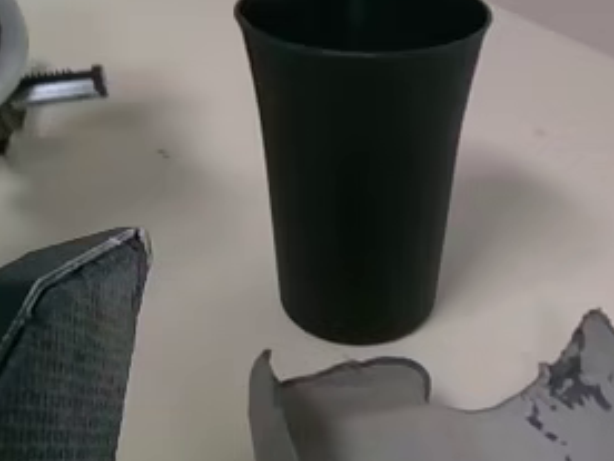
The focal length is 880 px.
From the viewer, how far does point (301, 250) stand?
0.300 meters

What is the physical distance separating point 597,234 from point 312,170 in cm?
15.5

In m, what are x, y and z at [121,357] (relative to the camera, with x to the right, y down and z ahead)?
(-0.019, 0.013, 0.095)

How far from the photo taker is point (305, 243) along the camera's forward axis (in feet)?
0.972

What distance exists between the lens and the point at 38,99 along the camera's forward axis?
40.9cm

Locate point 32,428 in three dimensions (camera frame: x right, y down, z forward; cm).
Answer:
(-2.2, 1.6, 7.1)

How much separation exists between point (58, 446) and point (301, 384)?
19.3 cm

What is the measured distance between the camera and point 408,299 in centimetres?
31.0

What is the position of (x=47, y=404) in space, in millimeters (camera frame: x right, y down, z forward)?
(-21, 14, 74)

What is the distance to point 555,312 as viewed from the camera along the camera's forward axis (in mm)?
325

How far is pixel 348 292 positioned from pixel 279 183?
0.044 m

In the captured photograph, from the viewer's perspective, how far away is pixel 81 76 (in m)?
0.418

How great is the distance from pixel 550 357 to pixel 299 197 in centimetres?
10.6

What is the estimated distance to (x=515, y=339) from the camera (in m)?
0.314

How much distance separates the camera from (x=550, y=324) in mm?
320

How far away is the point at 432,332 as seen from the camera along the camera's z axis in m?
0.320
